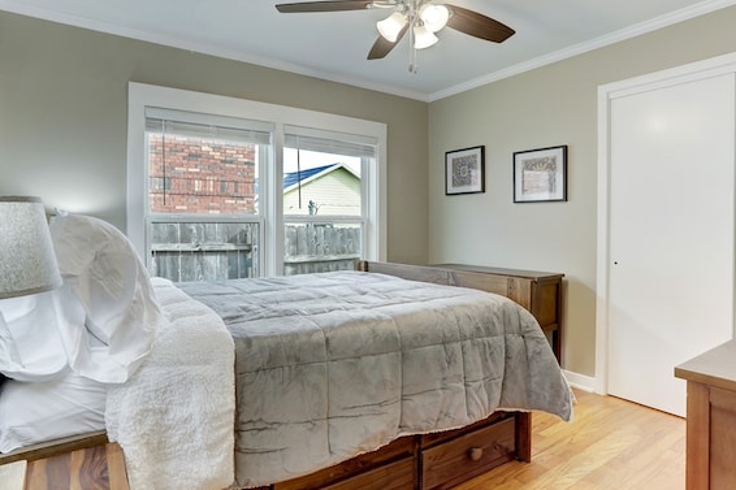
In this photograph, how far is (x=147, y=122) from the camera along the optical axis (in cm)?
292

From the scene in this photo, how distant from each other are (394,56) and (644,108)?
1.72m

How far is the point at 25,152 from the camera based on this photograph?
100 inches

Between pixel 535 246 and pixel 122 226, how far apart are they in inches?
116

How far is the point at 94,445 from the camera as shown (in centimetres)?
122

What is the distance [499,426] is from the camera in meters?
2.07

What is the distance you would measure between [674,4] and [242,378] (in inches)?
118

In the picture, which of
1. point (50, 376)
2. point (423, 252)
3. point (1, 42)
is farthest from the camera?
point (423, 252)

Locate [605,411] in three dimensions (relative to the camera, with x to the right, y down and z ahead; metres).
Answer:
(1.48, 1.03, 2.79)

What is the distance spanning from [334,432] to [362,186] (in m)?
2.86

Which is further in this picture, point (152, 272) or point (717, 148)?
point (152, 272)

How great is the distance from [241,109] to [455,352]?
7.98ft

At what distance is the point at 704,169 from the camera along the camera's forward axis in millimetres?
2560

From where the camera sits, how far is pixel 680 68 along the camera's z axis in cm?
263

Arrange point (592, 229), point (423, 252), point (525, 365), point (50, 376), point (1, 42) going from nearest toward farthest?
1. point (50, 376)
2. point (525, 365)
3. point (1, 42)
4. point (592, 229)
5. point (423, 252)

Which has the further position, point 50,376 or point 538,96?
point 538,96

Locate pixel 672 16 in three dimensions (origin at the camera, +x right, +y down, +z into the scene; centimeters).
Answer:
(182, -137, 261)

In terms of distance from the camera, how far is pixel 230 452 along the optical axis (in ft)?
4.20

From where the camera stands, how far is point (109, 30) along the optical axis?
275 centimetres

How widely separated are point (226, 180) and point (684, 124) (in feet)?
10.0

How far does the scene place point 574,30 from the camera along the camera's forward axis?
2837mm

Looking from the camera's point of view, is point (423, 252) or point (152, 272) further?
point (423, 252)

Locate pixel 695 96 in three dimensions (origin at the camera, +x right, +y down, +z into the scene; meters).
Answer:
(1.93, -0.88, 2.59)
